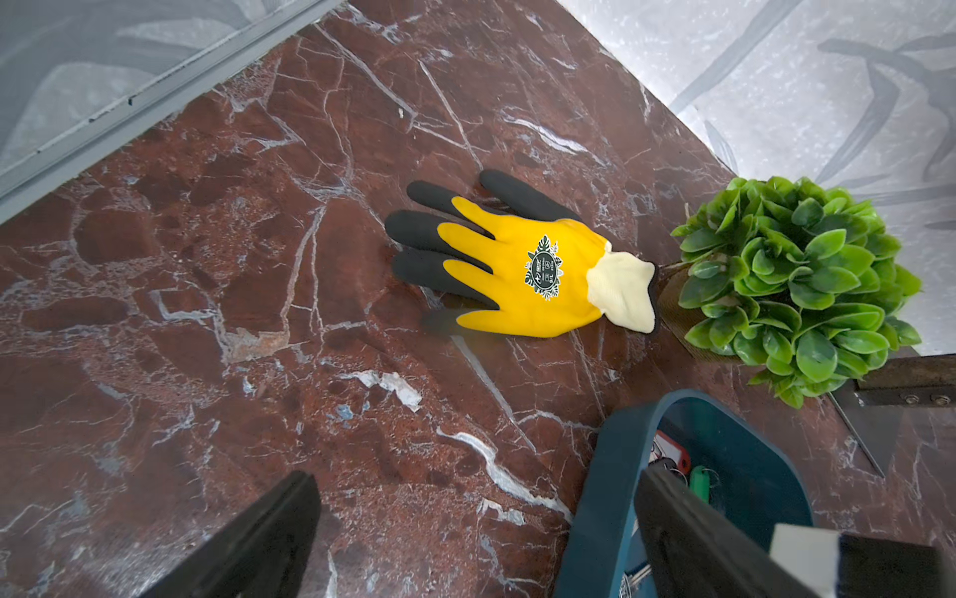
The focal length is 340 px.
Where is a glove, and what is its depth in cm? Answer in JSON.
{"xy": [533, 264], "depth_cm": 26.2}
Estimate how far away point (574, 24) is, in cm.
42.0
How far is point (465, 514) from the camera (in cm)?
21.9
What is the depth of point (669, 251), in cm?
36.7
